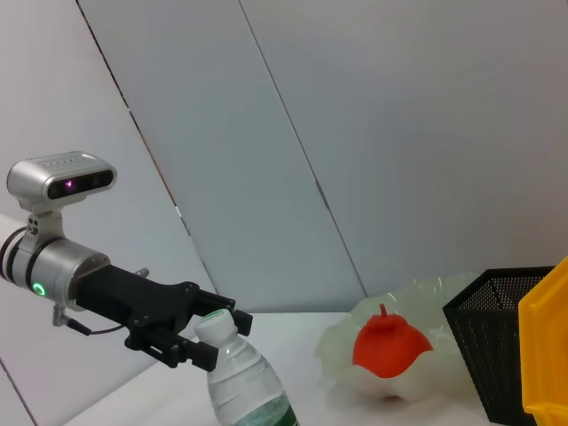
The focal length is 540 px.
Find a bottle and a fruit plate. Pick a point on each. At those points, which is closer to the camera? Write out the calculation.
Bottle: pixel (247, 394), depth ≈ 44.1 cm
Fruit plate: pixel (438, 372), depth ≈ 50.5 cm
Depths: 44.1 < 50.5
Closer to the camera: bottle
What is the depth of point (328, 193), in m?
0.804
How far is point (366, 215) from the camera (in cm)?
77.2
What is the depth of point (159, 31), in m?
0.910
